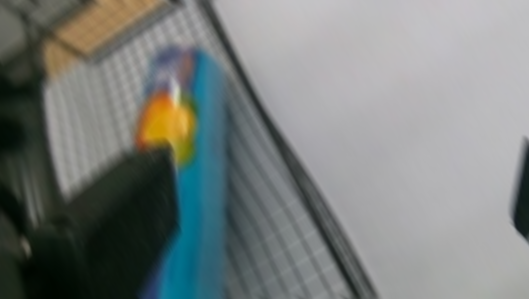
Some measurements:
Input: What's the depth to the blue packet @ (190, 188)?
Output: 21.2cm
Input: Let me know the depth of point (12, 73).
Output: 133.8cm
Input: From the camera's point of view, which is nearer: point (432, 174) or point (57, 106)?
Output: point (432, 174)
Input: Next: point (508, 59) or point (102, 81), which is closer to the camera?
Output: point (508, 59)
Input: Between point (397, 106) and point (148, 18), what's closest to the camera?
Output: point (397, 106)
